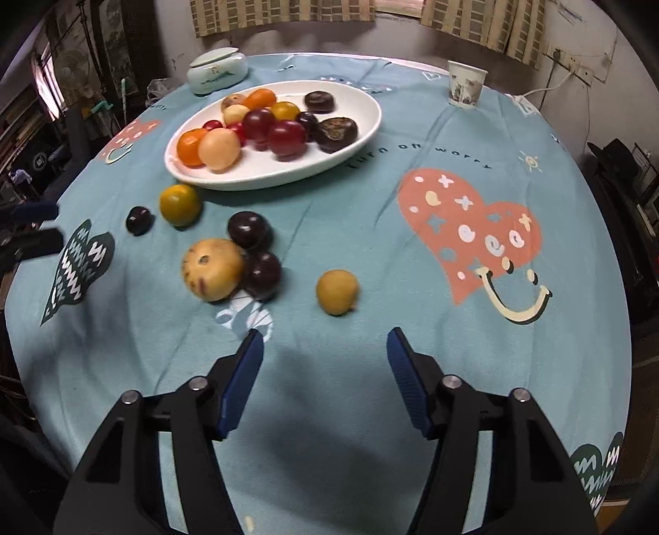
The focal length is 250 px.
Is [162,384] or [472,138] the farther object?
[472,138]

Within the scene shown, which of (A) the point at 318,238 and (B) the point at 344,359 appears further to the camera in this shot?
(A) the point at 318,238

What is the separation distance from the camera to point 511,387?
127mm

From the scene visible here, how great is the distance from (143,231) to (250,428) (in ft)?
0.68

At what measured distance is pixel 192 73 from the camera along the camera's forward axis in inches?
13.70

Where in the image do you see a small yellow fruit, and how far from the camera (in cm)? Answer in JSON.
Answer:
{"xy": [337, 292], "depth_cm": 15.1}

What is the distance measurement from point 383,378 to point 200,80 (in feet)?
1.88

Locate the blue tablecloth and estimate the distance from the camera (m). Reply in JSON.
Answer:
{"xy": [370, 205], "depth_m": 0.206}

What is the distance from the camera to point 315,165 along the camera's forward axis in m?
0.19

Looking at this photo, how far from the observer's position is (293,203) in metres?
0.21

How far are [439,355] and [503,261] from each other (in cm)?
10.3

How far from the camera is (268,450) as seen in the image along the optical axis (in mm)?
120

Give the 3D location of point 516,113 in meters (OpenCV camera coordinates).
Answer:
(0.386, -0.317, 0.331)

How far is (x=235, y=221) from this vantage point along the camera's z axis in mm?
170

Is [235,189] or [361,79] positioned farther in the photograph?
[361,79]

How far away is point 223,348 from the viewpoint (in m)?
0.15

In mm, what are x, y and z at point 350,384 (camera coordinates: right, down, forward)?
(15, 69, 141)

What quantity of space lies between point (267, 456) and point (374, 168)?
253 mm

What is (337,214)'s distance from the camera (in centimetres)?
20.3

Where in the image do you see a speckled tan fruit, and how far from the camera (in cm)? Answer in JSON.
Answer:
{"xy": [213, 269], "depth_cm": 15.2}
